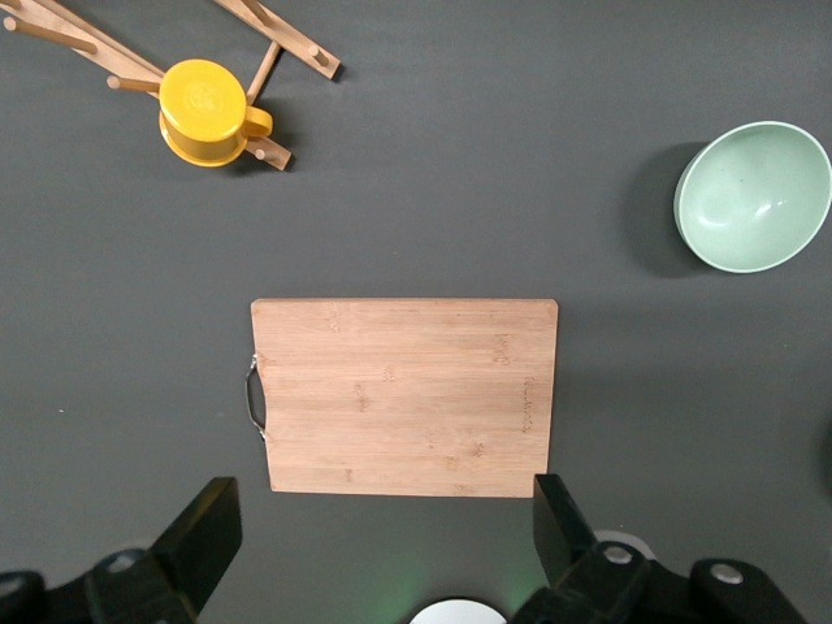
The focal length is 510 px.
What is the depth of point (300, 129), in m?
0.512
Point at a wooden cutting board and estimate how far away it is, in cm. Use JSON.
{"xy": [411, 397], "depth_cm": 57.1}
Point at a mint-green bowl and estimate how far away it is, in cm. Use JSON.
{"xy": [755, 191], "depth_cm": 49.3}
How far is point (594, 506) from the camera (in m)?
0.608
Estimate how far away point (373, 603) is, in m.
0.661
